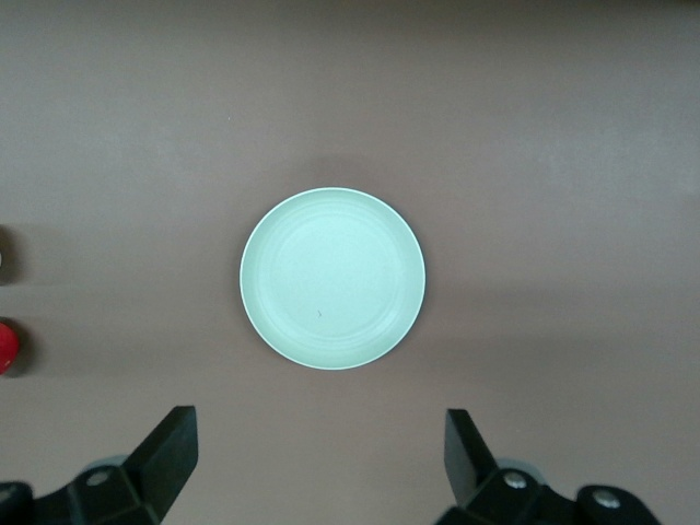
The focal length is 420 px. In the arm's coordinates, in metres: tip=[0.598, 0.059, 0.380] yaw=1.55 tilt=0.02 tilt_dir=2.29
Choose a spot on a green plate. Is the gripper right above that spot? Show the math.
Green plate: at (334, 268)
Spot straight below the gripper: (337, 281)
Gap right in the image ≈ -0.004 m
Gap up in the image ≈ 0.016 m
Image right, in the arm's axes = (cos(yaw), sin(yaw)) = (cos(1.55), sin(1.55)) = (0.021, 1.000)
Image up, in the arm's axes = (-sin(yaw), cos(yaw)) = (-1.000, 0.021)
Move = gap right × image right + gap up × image up = -0.004 × (0.021, 1.000) + 0.016 × (-1.000, 0.021) = (-0.016, -0.004) m
New position = tip + move = (0.598, 0.059) + (-0.016, -0.004) = (0.582, 0.055) m
Distance to move = √((-0.016)² + (-0.004)²) = 0.016 m
Lined up (within 0.02 m)? 0.016 < 0.02, so yes
